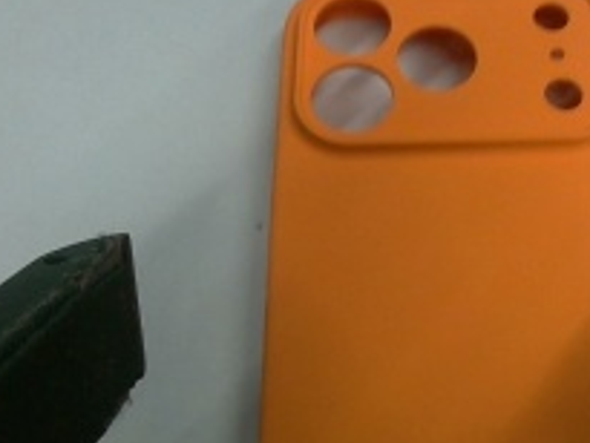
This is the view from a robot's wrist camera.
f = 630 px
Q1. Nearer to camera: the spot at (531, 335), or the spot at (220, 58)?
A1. spot at (531, 335)

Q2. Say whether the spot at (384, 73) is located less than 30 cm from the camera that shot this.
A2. yes

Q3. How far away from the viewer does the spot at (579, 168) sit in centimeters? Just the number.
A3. 11.7

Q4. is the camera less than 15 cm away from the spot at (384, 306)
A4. yes

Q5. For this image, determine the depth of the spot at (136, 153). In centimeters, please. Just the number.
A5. 15.0

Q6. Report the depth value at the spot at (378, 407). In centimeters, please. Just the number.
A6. 10.8

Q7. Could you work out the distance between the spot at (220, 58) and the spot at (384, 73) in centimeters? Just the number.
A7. 4.6

